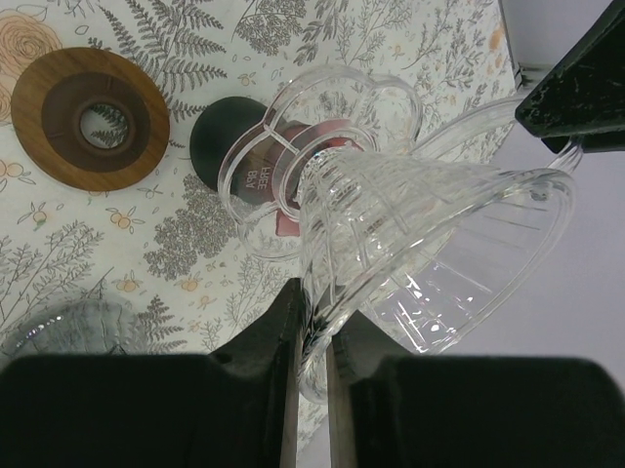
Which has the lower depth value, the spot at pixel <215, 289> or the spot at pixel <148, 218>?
the spot at pixel <148, 218>
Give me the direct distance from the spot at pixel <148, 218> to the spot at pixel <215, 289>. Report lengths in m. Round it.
0.11 m
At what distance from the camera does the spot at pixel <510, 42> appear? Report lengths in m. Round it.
0.63 m
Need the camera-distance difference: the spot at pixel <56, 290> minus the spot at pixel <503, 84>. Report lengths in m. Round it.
-0.33 m
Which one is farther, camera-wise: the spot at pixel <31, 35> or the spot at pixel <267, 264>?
the spot at pixel <267, 264>
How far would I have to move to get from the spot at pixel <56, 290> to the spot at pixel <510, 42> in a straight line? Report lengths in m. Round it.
0.72 m
